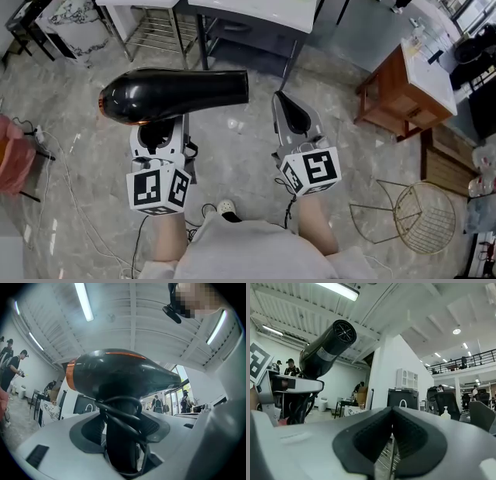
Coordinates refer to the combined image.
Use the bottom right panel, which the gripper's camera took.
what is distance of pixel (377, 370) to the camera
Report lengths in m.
2.128 m.
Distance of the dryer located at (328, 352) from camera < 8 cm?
No.
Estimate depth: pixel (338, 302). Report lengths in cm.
158.8 cm.
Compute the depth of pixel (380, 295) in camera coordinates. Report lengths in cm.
125.5 cm.
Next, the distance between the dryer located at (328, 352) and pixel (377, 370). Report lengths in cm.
198.3 cm.
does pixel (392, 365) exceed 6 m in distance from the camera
No.
